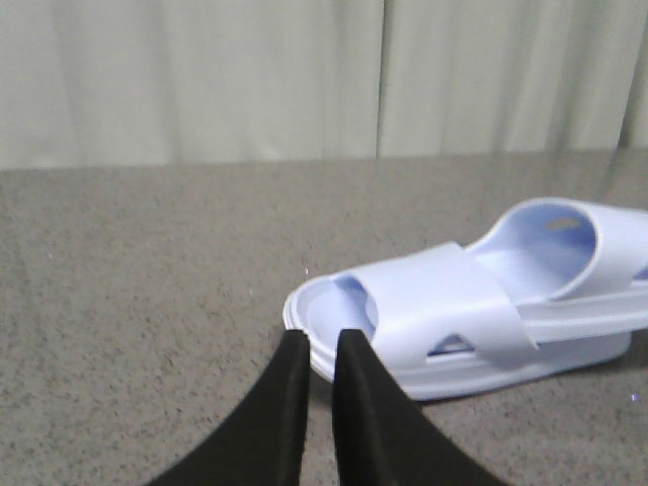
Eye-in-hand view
[request] does the camera sit more than 10 inches from the point at <30, 271>
Reply YES or NO.
[reply] YES.
[request] How far is the point at <115, 400> from where the picture was taken? Report lengths in inches. Roughly is fine. Tell me briefly.
[reply] Approximately 11 inches.
[request] How much farther away does the point at <468, 144> sit than the point at <583, 228>? Report lengths in inches. Roughly is fine. Tell me briefly.
[reply] Roughly 14 inches.
[request] Between the point at <319, 447> and the point at <122, 125>, which is nearer the lens? Answer in a sentence.
[reply] The point at <319, 447> is closer to the camera.
[request] distance camera the point at <293, 116>
Report lengths in inches. Roughly is fine. Tell me briefly.
[reply] Roughly 24 inches from the viewpoint.
[request] How long would a straight line from the point at <319, 447> to the point at <293, 116> be? Report lengths in inches. Roughly is fine. Tell me briefly.
[reply] Roughly 17 inches in a straight line.
